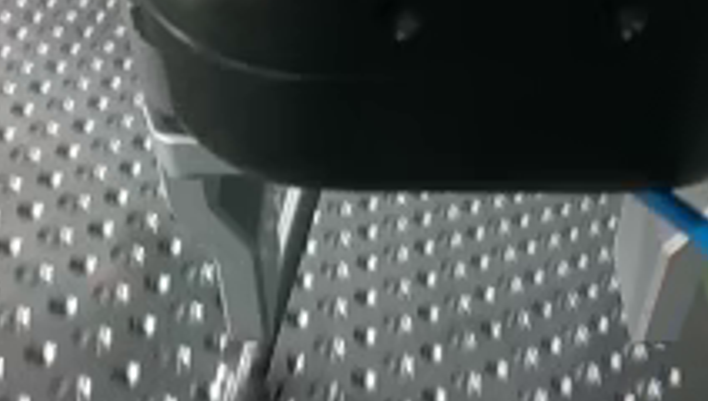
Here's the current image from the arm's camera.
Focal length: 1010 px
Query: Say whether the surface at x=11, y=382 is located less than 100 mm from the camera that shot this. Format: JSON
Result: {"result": false}
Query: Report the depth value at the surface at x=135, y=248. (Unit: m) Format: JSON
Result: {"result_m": 0.291}
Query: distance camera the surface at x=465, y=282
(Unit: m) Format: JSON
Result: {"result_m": 0.328}
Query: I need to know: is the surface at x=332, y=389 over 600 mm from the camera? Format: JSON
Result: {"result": false}
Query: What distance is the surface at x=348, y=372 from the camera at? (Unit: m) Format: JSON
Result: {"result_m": 0.270}
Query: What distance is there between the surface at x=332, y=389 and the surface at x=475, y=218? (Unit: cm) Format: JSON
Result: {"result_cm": 12.7}
